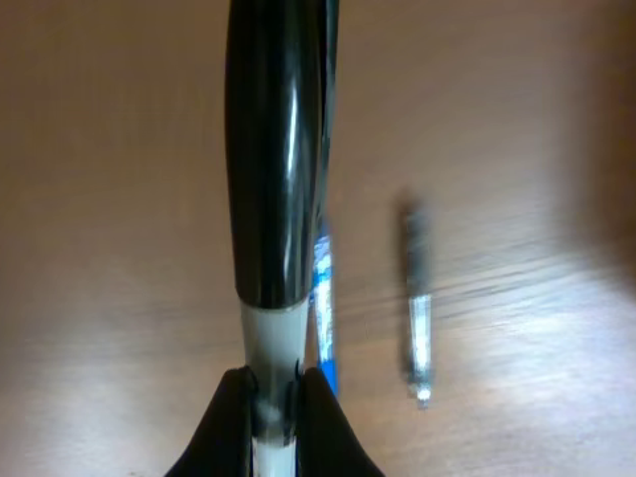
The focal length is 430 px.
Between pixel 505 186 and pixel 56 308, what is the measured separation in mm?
282

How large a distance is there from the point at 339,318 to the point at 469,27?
0.183m

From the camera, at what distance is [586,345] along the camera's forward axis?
31.1cm

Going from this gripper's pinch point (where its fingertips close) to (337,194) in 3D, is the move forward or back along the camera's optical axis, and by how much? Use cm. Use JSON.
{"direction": "forward", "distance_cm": 15.9}

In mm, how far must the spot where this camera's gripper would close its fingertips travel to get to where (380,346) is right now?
204

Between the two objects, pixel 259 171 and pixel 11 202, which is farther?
pixel 11 202

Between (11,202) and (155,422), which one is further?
(155,422)

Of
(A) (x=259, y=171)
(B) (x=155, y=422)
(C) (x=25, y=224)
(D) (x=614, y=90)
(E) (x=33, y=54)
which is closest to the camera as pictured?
(A) (x=259, y=171)

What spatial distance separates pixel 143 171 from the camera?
0.234 meters

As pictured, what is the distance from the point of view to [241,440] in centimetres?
7.3

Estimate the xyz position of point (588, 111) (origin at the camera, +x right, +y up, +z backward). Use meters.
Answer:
(0.155, 0.073, -0.261)

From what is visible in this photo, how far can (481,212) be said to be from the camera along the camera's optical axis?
270 mm

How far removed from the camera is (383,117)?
0.245 meters

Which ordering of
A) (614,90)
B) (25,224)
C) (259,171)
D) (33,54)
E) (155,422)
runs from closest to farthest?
(259,171)
(33,54)
(25,224)
(614,90)
(155,422)

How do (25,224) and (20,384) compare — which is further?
(20,384)

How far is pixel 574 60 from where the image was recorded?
0.250 m

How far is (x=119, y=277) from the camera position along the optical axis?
0.250m

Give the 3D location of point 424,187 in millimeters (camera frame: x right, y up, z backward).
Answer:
(62, 30, -260)

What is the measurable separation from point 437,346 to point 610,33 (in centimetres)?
20.6

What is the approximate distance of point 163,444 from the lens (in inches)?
11.41

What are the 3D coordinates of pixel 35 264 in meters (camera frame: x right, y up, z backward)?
(-0.168, -0.015, -0.240)

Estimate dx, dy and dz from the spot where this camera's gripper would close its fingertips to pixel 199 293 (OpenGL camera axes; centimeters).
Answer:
(-6.4, 0.0, -16.5)

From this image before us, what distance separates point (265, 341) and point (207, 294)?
19.3 centimetres

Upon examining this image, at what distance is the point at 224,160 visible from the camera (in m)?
0.239

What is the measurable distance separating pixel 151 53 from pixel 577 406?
1.206ft

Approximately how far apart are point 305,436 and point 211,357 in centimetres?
22.2

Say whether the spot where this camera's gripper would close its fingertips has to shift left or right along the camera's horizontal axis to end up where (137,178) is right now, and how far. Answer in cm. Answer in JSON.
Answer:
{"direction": "left", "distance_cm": 9.3}
